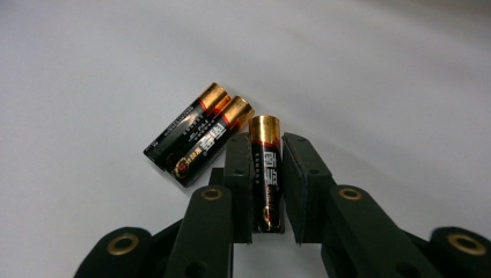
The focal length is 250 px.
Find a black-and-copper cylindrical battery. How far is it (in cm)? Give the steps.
Pixel: (263, 124)
Opposite edges: (264, 116), (268, 231)
Size in pixels = sqrt((268 - 264)^2 + (231 - 116)^2) = 115 px
Real size: about 4.1 cm
Depth = focal length * real size / size in pixels = 250 * 4.1 / 115 = 8.9 cm
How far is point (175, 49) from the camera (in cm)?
15.9
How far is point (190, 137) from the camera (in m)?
0.119
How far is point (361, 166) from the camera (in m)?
0.113
